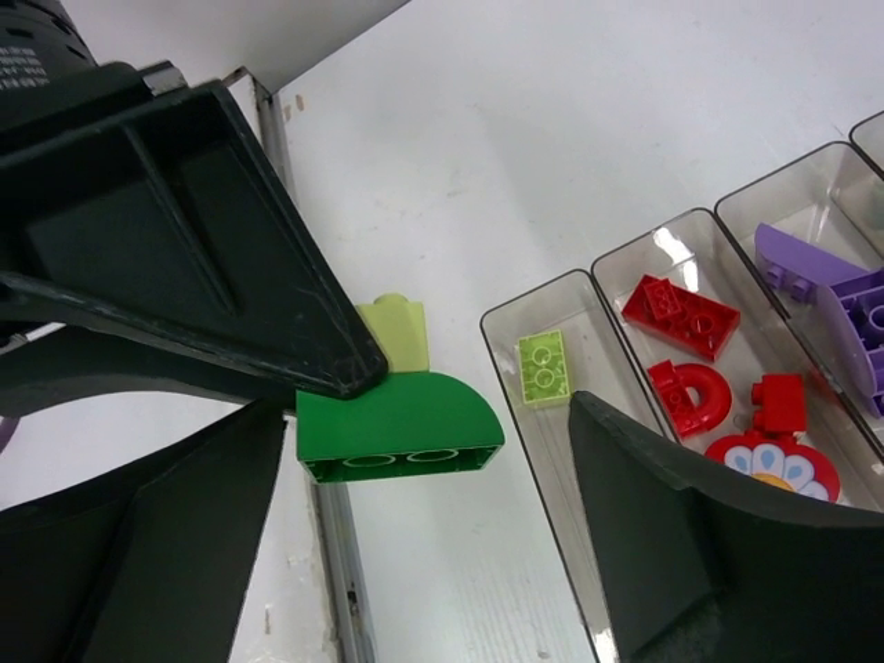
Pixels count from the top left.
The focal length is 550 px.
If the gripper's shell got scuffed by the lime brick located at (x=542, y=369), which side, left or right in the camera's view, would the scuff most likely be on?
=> right
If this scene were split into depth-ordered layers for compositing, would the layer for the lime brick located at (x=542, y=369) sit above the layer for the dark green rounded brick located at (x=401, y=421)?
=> no
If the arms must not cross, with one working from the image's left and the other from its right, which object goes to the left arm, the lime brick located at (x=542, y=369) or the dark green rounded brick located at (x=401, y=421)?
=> the dark green rounded brick
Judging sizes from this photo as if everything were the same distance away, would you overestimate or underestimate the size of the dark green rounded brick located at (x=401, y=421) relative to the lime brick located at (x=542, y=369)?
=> overestimate
